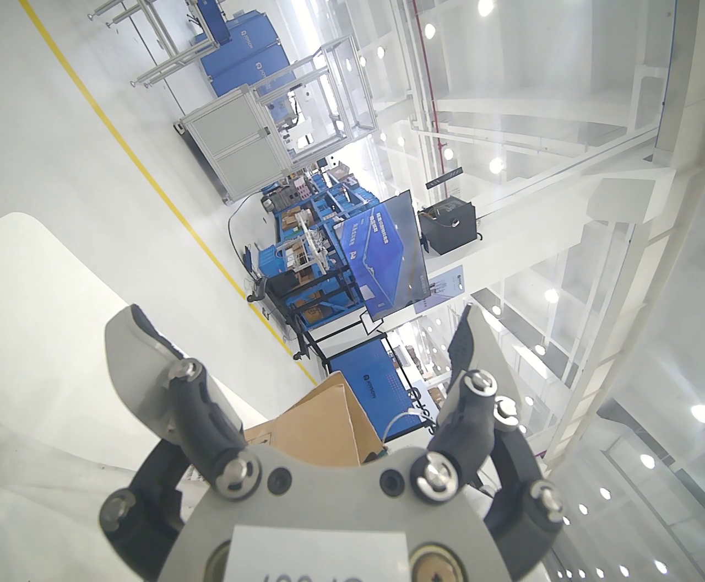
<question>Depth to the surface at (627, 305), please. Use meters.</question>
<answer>Around 3.165 m</answer>
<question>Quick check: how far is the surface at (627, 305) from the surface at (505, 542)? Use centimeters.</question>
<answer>Around 484.4 cm</answer>
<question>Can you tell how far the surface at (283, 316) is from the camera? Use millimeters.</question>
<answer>Around 3222 mm</answer>
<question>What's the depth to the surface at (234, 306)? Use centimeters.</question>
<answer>Around 231.1 cm</answer>
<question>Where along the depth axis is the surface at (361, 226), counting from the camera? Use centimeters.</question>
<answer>Around 237.0 cm</answer>
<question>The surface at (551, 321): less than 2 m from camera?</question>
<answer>Nope</answer>
